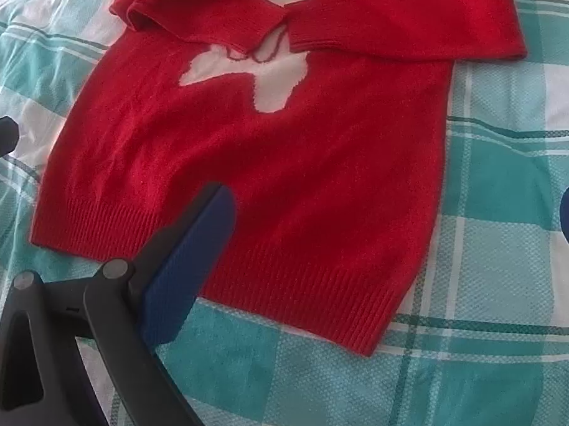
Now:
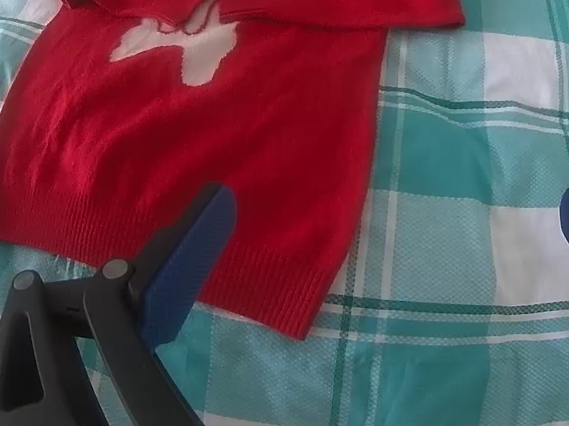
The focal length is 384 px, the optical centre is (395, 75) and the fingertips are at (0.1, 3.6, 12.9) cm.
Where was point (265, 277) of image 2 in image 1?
[336, 296]
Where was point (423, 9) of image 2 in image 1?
[486, 41]
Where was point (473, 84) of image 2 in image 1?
[535, 114]
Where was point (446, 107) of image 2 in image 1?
[510, 137]
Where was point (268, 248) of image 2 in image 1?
[339, 269]
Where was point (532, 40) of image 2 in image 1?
out of view
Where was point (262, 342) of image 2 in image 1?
[327, 357]
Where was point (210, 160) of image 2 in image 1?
[283, 184]
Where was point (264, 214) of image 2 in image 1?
[336, 236]
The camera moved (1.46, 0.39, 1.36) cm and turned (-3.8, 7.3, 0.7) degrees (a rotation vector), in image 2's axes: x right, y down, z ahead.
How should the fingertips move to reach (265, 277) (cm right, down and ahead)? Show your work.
Same point in image 1: (336, 296)
Lens distortion: too large to triangulate
Depth by eye ≈ 19.1 cm
Right of the camera ≈ -7.5 cm
Down from the camera ≈ 11.7 cm
From the fingertips = (right, down, depth) − fingertips = (-7.5, 11.7, 19.1) − (0.1, 3.6, 12.9) = (-7.6, 8.1, 6.2) cm
Between the fingers? no
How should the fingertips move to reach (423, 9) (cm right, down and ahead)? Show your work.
Same point in image 1: (486, 41)
Lens distortion: too large to triangulate
Depth by eye ≈ 33.7 cm
Right of the camera = (x − centre x) × depth ÷ focal length = (423 − 395) × 33.7 ÷ 384 = 2.5 cm
Down from the camera = (y − centre y) × depth ÷ focal length = (9 − 75) × 33.7 ÷ 384 = -5.8 cm
From the fingertips = (right, down, depth) − fingertips = (2.5, -5.8, 33.7) − (0.1, 3.6, 12.9) = (2.4, -9.4, 20.8) cm
Between the fingers? no
